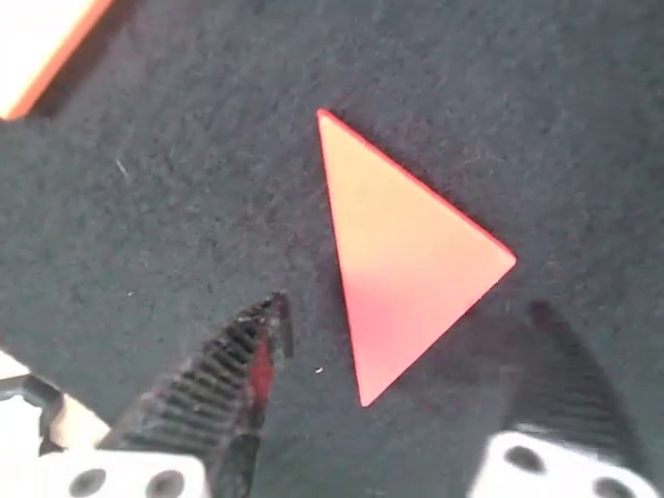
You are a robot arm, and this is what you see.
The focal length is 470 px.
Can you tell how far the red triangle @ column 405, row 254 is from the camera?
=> Approximately 13.7 centimetres.
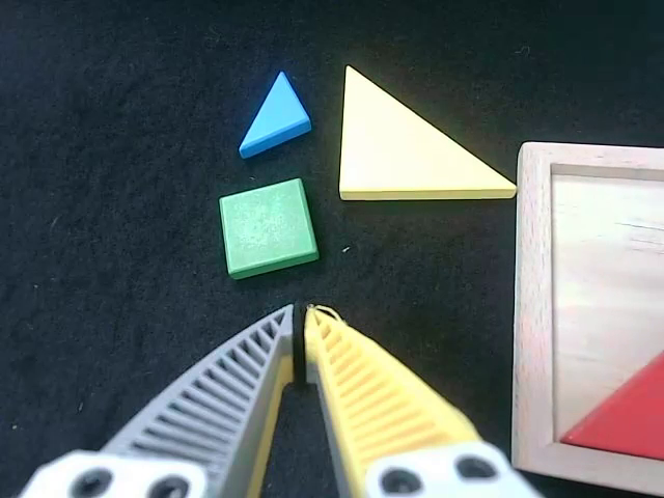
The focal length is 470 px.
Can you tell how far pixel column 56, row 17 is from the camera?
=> Approximately 26.7 centimetres.
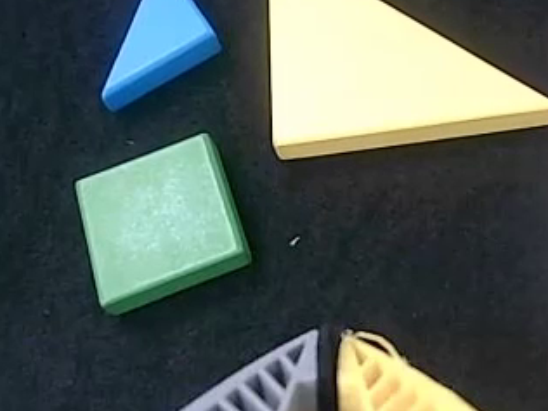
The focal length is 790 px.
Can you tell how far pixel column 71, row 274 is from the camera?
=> Approximately 19.7 centimetres.
